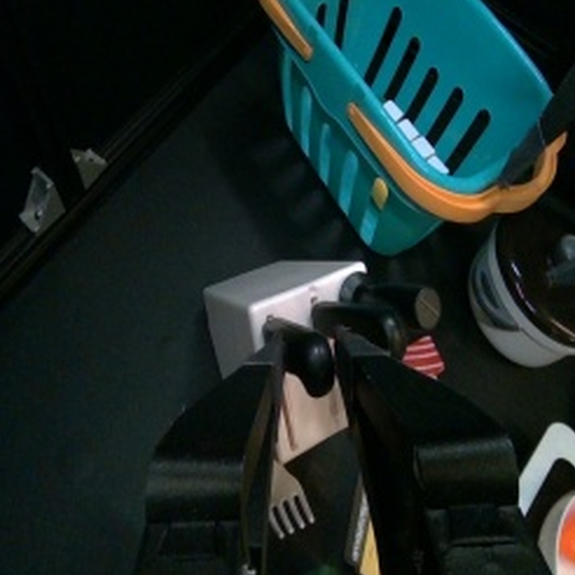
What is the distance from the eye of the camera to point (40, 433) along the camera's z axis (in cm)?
25.9

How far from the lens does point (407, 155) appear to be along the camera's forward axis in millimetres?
250

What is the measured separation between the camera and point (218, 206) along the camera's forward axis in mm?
356

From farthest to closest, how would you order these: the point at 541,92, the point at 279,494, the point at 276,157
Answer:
the point at 276,157, the point at 541,92, the point at 279,494

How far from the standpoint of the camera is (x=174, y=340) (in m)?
0.301

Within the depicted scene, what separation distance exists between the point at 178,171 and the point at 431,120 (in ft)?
0.882

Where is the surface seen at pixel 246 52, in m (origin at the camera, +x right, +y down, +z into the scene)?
(-0.049, -0.213, 0.442)

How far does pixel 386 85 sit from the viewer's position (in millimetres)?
420

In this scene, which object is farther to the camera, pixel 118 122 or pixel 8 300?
pixel 118 122

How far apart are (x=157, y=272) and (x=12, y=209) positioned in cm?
11.1

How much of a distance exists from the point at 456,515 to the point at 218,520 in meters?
0.046

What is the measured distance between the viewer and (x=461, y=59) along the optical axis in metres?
0.357

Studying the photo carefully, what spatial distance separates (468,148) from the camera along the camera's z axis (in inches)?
14.77

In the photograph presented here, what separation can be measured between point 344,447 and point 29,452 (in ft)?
0.752

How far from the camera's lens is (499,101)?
339 millimetres

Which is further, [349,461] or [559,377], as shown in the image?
[559,377]

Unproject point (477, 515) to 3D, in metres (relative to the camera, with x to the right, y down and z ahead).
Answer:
(0.037, 0.033, 0.069)

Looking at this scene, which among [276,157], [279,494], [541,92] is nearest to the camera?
[279,494]

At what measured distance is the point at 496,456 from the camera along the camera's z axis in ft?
0.230

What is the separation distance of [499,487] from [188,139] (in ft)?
1.212

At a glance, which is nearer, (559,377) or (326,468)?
(326,468)

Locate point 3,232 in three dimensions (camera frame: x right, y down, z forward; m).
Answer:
(-0.219, -0.032, 0.282)

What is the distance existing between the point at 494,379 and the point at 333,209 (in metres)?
0.198
